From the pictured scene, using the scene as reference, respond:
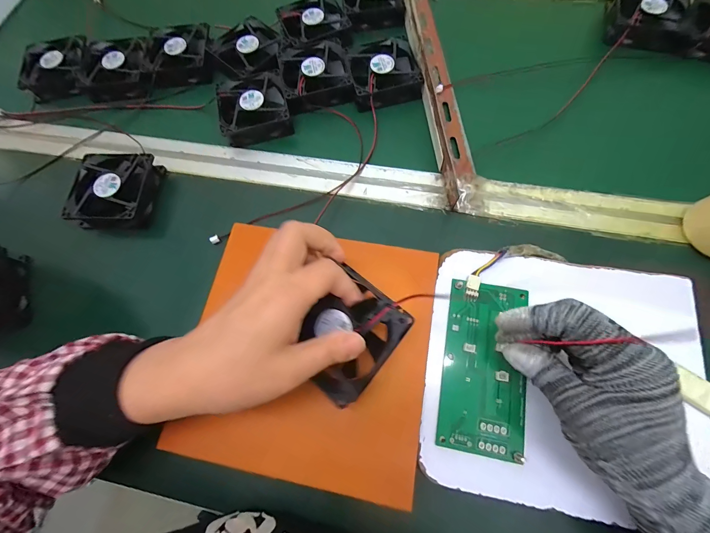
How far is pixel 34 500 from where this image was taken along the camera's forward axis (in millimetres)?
211

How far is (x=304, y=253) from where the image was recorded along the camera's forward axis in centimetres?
21.9

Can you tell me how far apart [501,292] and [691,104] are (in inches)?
15.59

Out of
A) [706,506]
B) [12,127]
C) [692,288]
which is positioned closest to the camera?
[706,506]

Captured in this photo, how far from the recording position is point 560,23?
1.451ft

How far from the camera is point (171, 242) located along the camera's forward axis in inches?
19.36

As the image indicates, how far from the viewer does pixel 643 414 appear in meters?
0.167

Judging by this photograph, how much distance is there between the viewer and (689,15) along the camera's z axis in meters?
0.368

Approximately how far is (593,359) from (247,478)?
280mm

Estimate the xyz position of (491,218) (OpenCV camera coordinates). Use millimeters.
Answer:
(139, -49, 317)

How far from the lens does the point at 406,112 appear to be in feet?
1.247

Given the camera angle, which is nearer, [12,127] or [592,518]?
[592,518]

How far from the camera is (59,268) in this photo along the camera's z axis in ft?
1.121

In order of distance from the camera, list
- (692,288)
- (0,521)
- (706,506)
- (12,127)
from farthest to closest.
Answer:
(12,127), (692,288), (0,521), (706,506)

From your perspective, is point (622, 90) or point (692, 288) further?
point (622, 90)

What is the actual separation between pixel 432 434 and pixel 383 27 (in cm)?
48.7

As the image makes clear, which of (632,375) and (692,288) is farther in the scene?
(692,288)

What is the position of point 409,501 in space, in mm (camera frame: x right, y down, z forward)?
(39, 168, 222)

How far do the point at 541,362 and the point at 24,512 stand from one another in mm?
358

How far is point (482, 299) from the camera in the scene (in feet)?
0.890

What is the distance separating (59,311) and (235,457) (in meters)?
0.284

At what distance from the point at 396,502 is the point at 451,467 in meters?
0.048

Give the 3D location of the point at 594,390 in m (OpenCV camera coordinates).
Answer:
(0.144, 0.074, 0.186)
